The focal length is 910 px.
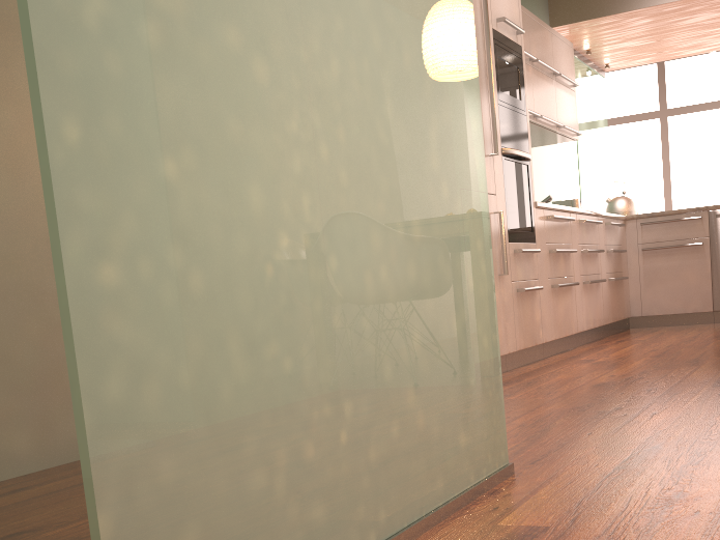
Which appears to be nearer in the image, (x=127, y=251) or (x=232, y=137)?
(x=127, y=251)

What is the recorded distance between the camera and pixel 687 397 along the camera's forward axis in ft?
10.3

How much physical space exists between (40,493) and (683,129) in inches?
434

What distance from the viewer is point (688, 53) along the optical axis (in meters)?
9.67

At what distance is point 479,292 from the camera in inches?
80.9

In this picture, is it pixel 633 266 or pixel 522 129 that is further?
pixel 633 266

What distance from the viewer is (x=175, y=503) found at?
3.62ft

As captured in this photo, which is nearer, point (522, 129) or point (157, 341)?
point (157, 341)

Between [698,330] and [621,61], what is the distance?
426 centimetres

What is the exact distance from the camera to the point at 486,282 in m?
2.10

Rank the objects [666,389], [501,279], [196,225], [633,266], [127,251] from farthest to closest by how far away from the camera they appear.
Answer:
[633,266] → [501,279] → [666,389] → [196,225] → [127,251]

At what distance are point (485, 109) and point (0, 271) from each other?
8.54 feet

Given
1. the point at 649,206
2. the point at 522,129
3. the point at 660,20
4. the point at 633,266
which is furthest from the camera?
the point at 649,206

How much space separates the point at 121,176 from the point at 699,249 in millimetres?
6601

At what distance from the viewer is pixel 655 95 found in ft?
39.9

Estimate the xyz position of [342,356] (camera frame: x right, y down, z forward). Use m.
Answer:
(-0.03, 0.14, 1.50)

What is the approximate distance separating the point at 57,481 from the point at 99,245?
1833 millimetres

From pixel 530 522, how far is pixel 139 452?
0.89m

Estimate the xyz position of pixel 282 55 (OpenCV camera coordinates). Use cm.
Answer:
(-11, -31, 143)

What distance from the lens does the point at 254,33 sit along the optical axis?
4.50 ft

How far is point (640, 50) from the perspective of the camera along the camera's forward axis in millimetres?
9371

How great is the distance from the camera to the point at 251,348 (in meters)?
1.28

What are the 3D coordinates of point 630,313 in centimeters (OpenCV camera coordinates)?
(217, 34, 728)
